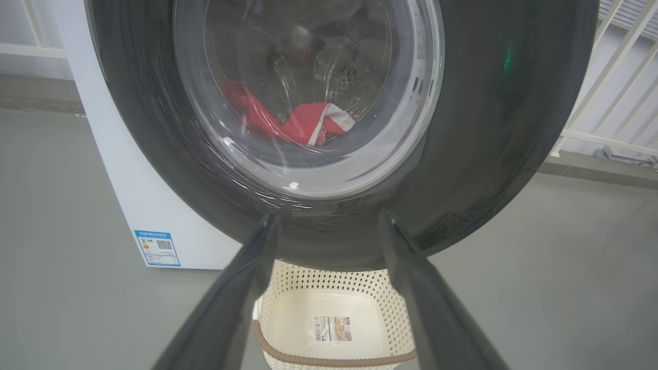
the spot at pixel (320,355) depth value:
19.7 in
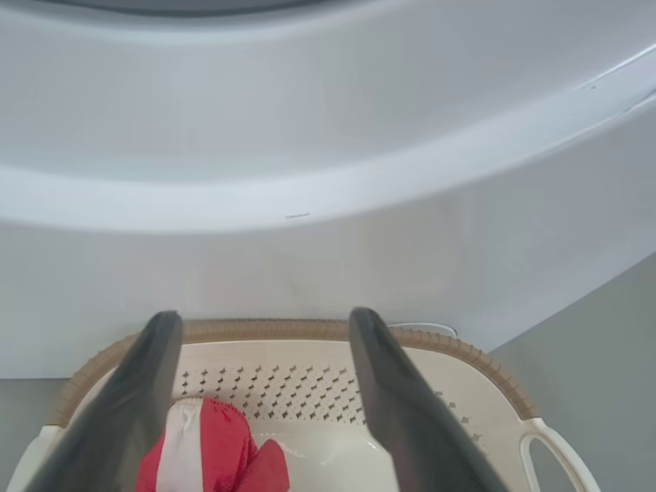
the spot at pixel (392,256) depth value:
10.5 in
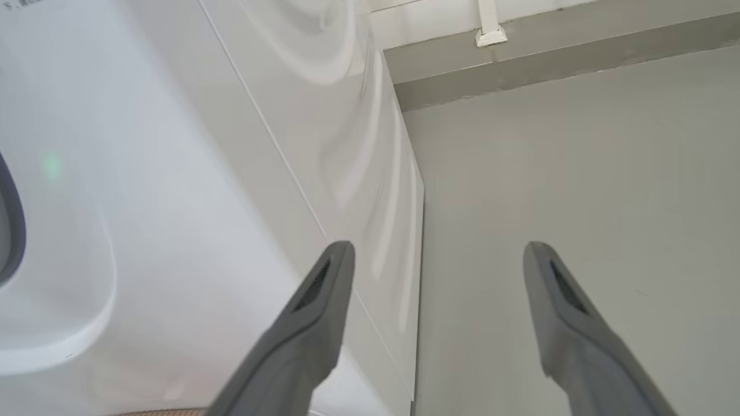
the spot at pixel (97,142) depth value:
9.2 in
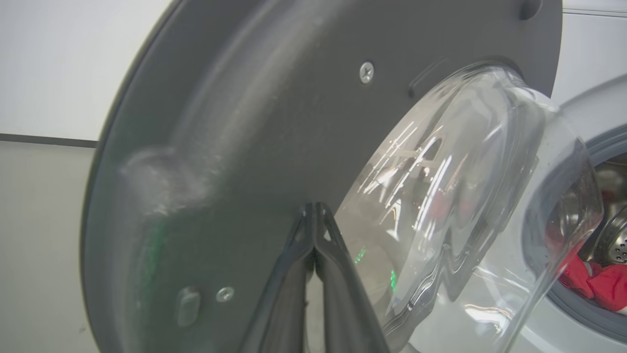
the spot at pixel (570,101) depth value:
12.4 in
